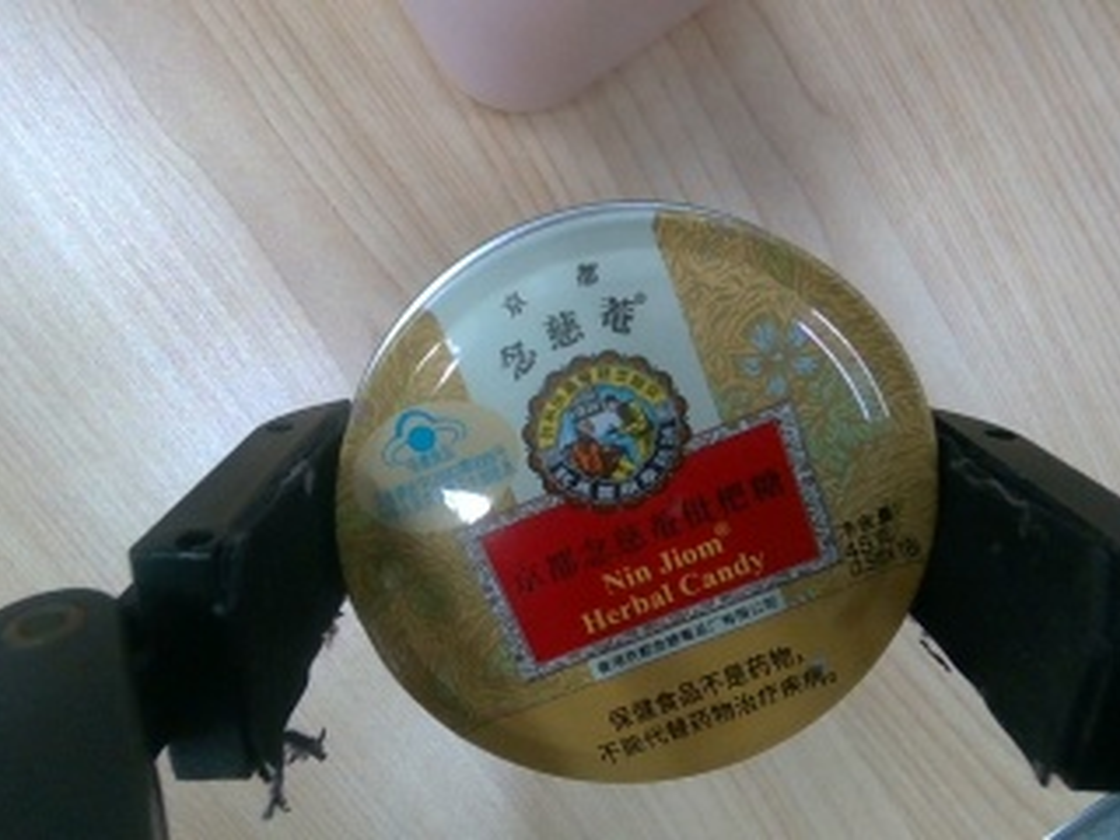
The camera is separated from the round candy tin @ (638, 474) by 3 inches.
